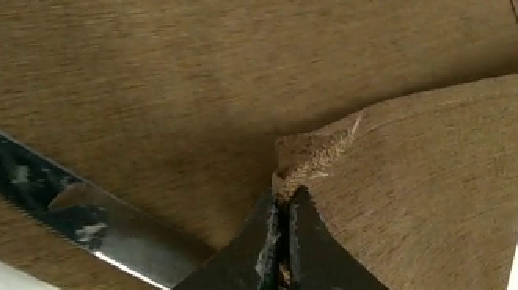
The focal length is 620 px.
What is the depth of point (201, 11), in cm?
21.2
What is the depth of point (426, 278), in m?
0.261
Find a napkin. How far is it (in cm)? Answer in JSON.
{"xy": [435, 192], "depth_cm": 27.0}
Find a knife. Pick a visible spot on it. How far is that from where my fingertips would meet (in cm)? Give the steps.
Where the fingertips would meet: at (279, 200), depth ≈ 14.9 cm
Knife: at (13, 165), depth ≈ 16.8 cm
Forward = object depth - fingertip depth = 16.8 - 14.9 = 1.9 cm
Right of the fingertips ≈ -7.3 cm
Down from the fingertips ≈ -0.7 cm
Straight-line distance = √(forward² + right² + down²) = √(1.9² + (-7.3)² + (-0.7)²) = 7.6 cm
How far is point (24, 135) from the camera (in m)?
0.172
